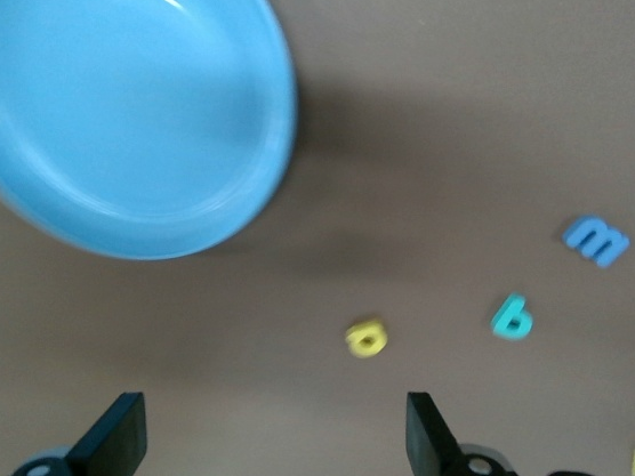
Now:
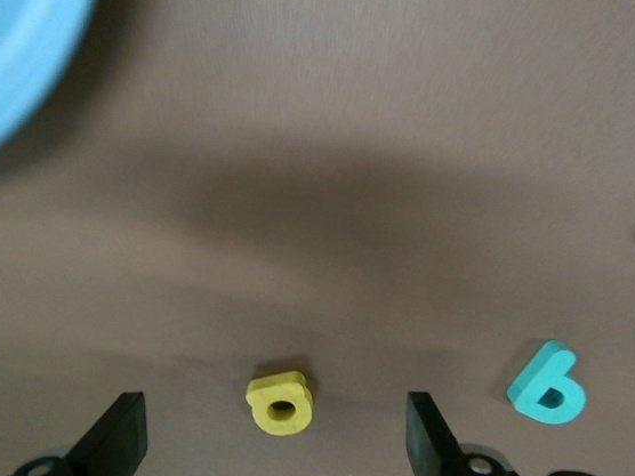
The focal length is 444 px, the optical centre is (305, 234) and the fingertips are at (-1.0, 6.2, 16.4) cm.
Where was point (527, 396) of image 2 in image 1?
[500, 324]
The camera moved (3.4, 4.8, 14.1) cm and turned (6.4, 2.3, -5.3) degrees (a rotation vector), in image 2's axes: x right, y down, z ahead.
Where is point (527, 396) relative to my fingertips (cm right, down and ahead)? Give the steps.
In image 1: (500, 324)
Lens distortion: small
With the camera's turn undone = (500, 324) rotated by (-6.4, -2.3, 5.3) degrees = (473, 392)
Parallax in x = 473 - 527 = -54 px
Pixels from centre = 473 - 305 = 168 px
Depth = (focal length * move right - pixels from centre * move ahead) / parallax = (444 * 3.4 - 168 * 14.1) / (-54) = (1509.6 - 2368.8) / (-54) = -859.2 / (-54) = 15.9 cm
Right of the camera = (x - centre x) * depth / focal length = (527 - 305) * 15.9 / 444 = 8.0 cm
Down from the camera = (y - centre y) * depth / focal length = (396 - 234) * 15.9 / 444 = 5.8 cm
From the fingertips = (right, down, depth) - fingertips = (8.0, 5.8, 15.9) - (-1.0, 6.2, 16.4) = (9.0, -0.4, -0.5) cm
Would the fingertips close on that exact spot? no
